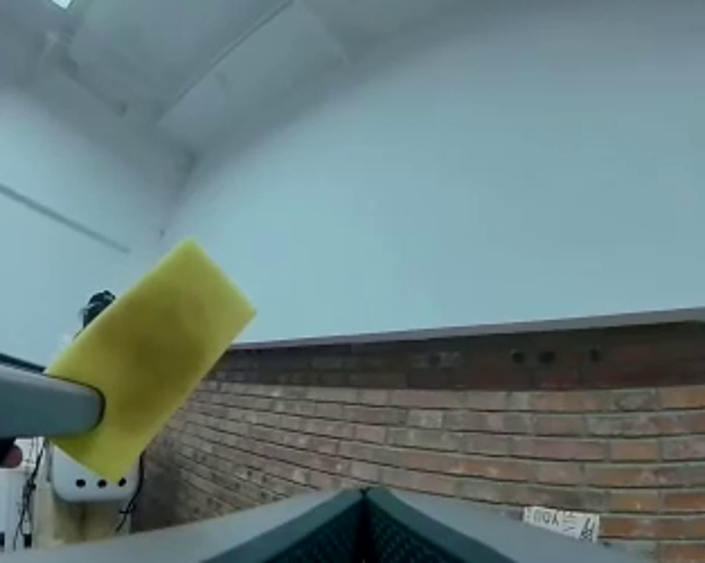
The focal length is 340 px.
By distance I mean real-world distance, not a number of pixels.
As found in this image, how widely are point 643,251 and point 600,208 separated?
0.490 ft

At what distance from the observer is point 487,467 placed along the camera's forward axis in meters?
0.730

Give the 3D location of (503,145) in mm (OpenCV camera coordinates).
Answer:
(445, -418, 953)

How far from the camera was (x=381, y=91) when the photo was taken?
4.814 feet

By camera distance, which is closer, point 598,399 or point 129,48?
point 598,399

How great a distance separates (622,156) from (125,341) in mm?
1044

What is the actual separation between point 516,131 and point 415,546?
3.695ft

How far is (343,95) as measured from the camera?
5.437 ft

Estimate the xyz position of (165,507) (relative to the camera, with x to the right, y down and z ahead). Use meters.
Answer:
(-1.001, 1.151, 1.428)

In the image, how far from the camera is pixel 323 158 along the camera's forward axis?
4.930ft

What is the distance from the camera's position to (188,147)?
2.704 m

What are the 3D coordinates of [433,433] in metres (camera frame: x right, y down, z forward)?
(0.221, 0.412, 0.852)

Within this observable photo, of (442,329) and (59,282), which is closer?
(442,329)

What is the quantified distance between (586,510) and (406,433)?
0.507 meters

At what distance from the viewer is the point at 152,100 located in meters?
2.300

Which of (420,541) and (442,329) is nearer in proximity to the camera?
(420,541)

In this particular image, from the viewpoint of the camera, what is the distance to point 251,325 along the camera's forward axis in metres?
1.317

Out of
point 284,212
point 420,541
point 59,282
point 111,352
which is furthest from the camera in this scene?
point 59,282

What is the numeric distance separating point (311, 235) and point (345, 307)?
388 millimetres

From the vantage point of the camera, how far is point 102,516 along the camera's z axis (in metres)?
0.979

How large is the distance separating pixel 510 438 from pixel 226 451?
3.801ft

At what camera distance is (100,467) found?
0.475 feet

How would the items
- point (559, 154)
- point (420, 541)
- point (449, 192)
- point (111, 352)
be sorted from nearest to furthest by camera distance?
point (420, 541) → point (111, 352) → point (559, 154) → point (449, 192)
